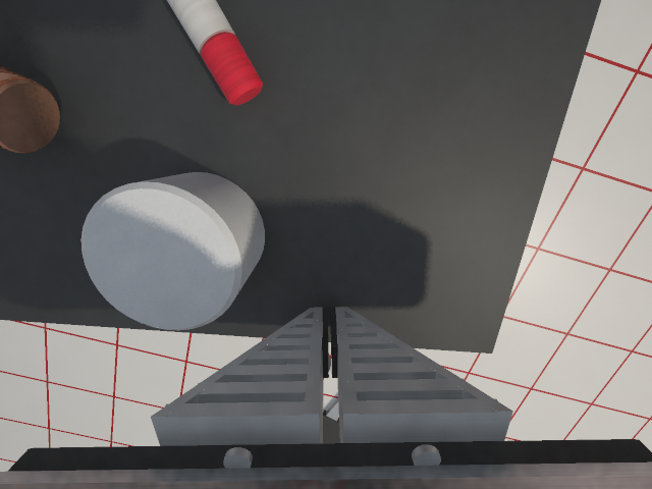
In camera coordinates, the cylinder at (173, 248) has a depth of 0.07 metres.
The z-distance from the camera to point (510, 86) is 0.09 metres.
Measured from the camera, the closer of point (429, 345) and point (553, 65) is point (553, 65).
